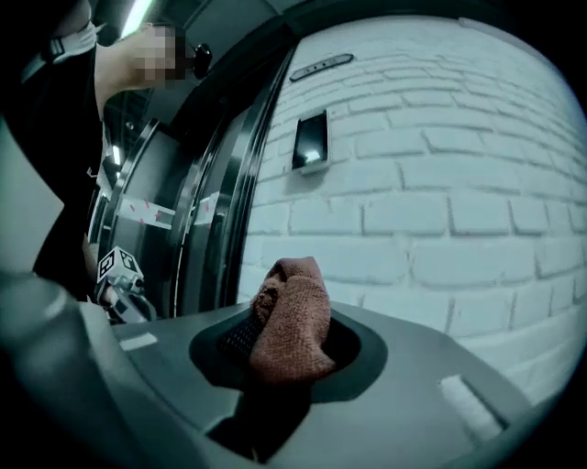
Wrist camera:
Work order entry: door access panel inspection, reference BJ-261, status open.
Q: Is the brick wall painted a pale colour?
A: Yes, the brick wall is painted a pale colour.
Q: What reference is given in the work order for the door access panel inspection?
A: BJ-261
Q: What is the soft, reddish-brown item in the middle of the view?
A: A piece of cloth
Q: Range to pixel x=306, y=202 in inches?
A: About 9.4 inches
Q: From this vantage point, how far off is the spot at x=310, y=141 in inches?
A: About 9.1 inches
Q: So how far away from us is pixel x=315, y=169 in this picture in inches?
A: About 8.6 inches
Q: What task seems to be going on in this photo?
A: Handling a cloth with a gripper
